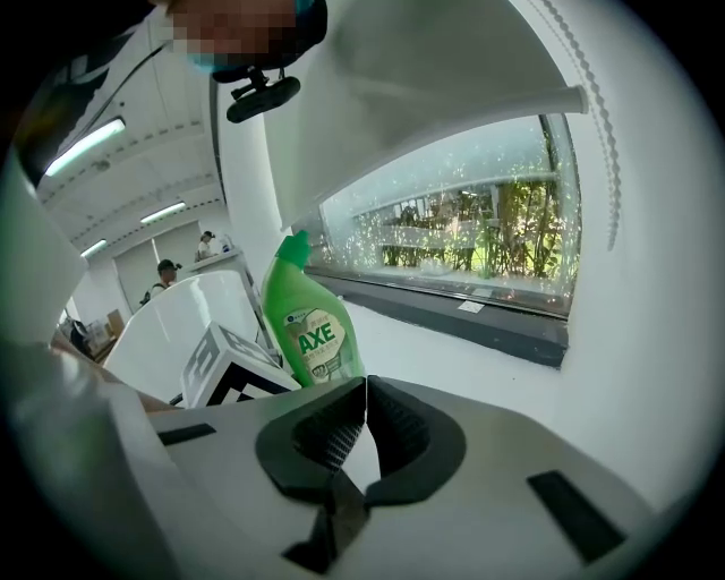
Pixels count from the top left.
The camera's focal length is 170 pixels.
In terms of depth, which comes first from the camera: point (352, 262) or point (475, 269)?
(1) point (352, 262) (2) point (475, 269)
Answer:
(2)
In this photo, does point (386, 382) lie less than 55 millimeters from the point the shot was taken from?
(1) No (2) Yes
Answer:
(1)
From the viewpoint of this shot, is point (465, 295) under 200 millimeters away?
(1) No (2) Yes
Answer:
(1)
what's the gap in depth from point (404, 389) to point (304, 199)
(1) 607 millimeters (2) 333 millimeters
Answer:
(2)
